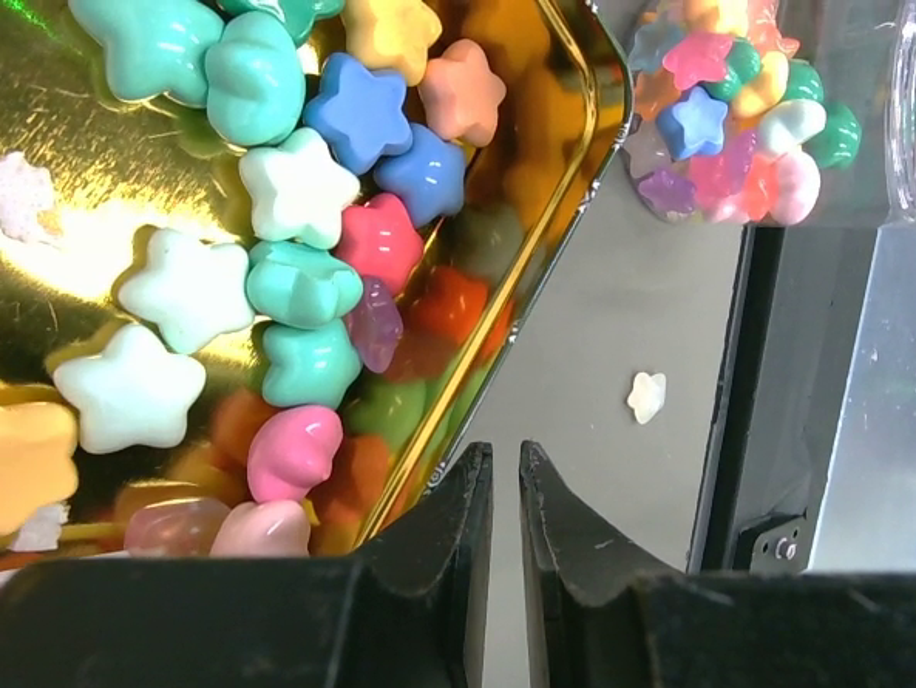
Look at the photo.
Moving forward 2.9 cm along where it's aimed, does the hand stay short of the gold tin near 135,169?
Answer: no
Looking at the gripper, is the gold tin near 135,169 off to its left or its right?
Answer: left
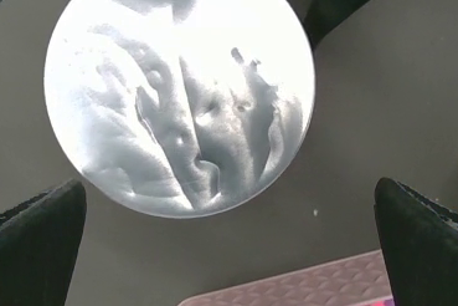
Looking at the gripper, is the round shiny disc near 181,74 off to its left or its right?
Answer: left
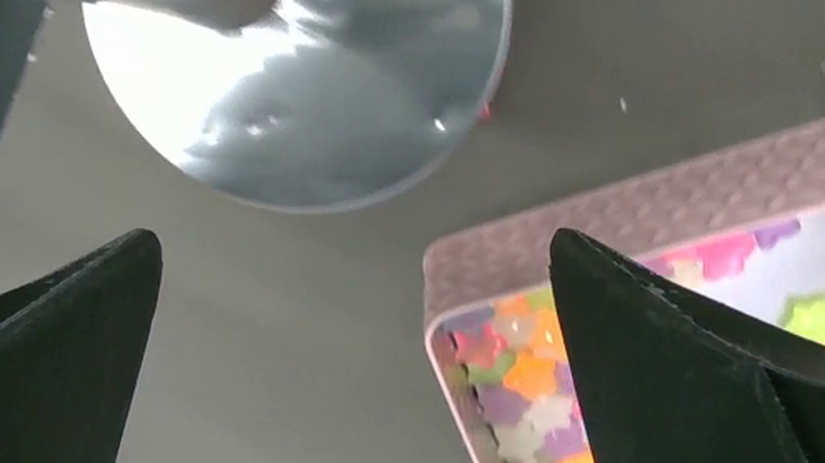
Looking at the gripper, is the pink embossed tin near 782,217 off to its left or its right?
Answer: right
